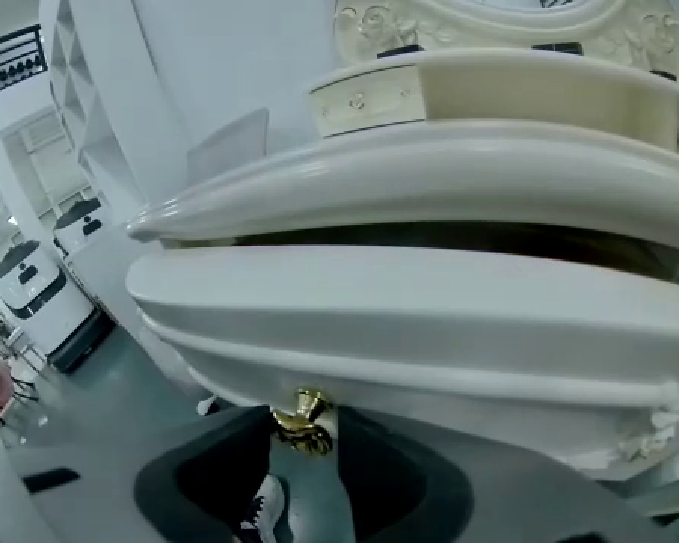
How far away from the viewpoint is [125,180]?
3.270 feet

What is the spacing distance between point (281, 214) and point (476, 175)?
84mm

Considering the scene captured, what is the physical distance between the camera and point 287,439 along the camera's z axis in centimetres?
8.6

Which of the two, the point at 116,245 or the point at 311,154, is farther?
the point at 116,245

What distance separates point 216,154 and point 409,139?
0.76 metres

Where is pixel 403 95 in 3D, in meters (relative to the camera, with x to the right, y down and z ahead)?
(0.095, -0.245, 0.282)

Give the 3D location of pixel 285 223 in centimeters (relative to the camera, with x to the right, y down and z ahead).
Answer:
(-2.7, -2.4, 11.2)

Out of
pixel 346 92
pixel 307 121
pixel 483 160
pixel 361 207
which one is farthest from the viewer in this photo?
pixel 307 121

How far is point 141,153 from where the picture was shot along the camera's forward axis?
1.963 ft

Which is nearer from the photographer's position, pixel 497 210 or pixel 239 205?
pixel 497 210

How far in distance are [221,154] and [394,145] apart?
2.402ft

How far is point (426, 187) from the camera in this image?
7.3 centimetres

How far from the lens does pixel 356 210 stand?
0.279 ft

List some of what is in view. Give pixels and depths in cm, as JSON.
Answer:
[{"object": "gold knob", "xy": [305, 418], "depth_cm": 8.9}]

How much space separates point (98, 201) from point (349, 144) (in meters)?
1.91

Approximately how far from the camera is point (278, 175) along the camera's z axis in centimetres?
8.7

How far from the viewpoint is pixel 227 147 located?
590 millimetres

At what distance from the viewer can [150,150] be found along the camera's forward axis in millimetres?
625
